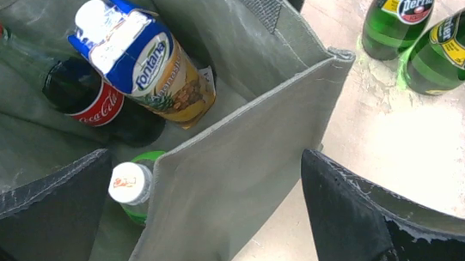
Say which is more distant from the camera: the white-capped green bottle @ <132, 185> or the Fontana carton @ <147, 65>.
The Fontana carton

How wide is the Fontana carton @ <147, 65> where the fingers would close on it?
About 7.2 centimetres

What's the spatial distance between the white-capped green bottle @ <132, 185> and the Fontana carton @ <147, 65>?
About 11.2 centimetres

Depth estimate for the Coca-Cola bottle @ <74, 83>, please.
About 31.8 centimetres

